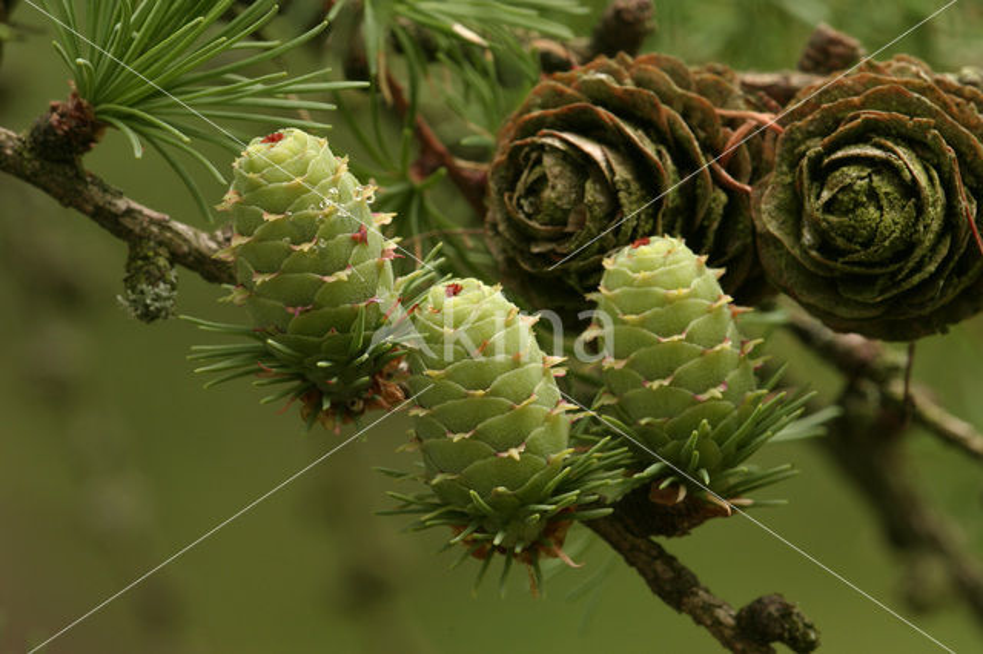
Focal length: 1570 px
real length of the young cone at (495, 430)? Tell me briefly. Around 26 millimeters long.
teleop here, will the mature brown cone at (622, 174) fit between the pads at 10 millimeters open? Nope
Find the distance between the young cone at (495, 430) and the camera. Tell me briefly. I'd say 133 millimeters.
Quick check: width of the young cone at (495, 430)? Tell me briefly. Around 16 millimeters across.
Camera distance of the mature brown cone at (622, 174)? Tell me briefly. It's about 150 millimeters away.
